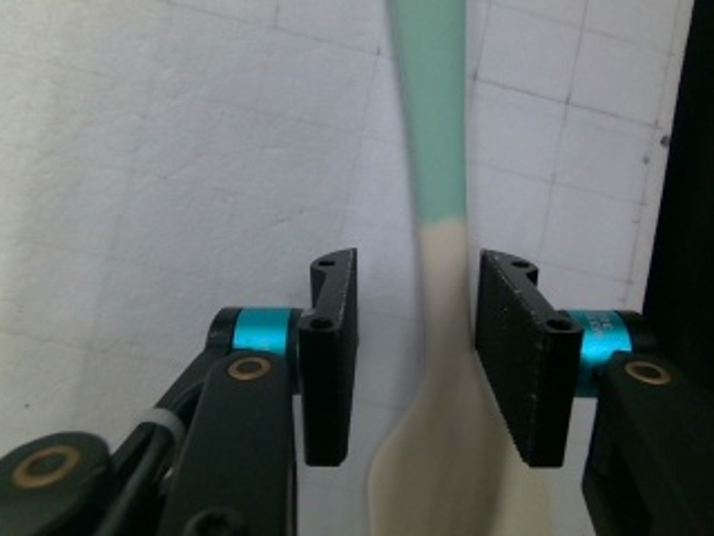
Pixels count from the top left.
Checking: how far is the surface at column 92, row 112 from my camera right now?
approximately 0.109 m
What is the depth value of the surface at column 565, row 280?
approximately 0.115 m
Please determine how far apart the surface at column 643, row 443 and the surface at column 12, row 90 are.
approximately 0.135 m
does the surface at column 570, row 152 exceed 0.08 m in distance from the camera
yes
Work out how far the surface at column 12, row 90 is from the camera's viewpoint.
approximately 0.108 m
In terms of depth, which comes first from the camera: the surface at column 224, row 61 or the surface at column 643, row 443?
the surface at column 643, row 443
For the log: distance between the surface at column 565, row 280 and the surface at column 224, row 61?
approximately 0.095 m
